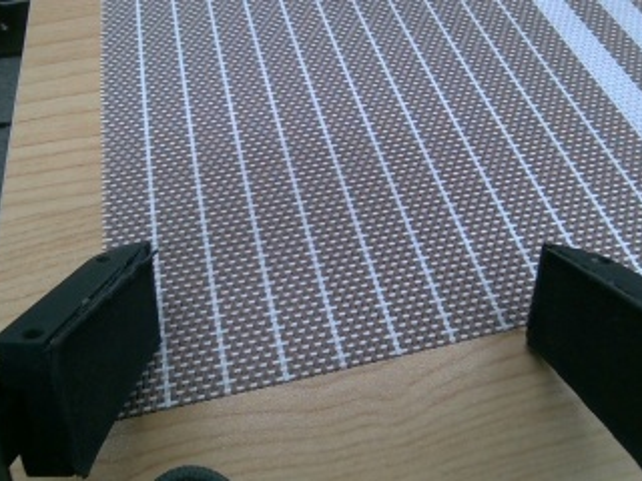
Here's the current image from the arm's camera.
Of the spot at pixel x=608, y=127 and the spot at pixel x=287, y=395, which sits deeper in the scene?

the spot at pixel x=608, y=127

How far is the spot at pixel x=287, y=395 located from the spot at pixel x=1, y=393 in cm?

5.2 cm

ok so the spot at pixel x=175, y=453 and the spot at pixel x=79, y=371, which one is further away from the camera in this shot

the spot at pixel x=175, y=453

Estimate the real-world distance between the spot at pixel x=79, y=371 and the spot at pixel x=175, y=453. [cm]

3.6 cm

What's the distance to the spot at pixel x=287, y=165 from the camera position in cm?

12.2 cm

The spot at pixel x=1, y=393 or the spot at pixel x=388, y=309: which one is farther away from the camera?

the spot at pixel x=388, y=309

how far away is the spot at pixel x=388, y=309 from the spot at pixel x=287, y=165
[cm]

4.9 cm

